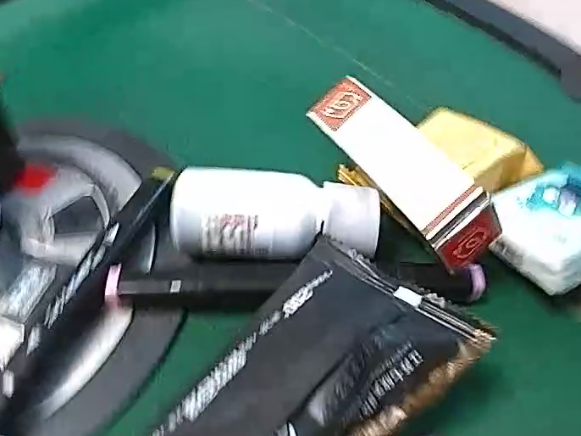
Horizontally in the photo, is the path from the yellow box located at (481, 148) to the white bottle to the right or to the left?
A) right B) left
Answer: B
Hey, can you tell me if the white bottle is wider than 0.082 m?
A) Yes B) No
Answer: B
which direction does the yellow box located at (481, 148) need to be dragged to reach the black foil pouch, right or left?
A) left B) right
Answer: A
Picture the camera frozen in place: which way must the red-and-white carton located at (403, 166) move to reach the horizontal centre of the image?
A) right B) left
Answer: B
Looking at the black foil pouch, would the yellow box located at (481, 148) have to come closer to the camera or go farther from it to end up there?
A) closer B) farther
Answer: A
